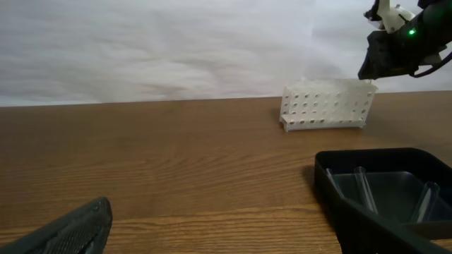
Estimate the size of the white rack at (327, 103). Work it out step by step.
Actual size ≈ 19.3 cm
Edges: (281, 106), (371, 102)
Apparent size = √((371 - 281)² + (106 - 102)²) = 90 px
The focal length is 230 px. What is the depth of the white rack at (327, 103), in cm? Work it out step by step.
Distance = focal length · actual size / apparent size = 230 · 19.3 / 90 = 49.3 cm
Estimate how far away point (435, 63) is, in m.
0.334
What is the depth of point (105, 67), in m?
0.566
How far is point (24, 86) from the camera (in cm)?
57.1
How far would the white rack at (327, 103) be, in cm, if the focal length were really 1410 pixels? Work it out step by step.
Distance = focal length · actual size / apparent size = 1410 · 19.3 / 90 = 302.4 cm
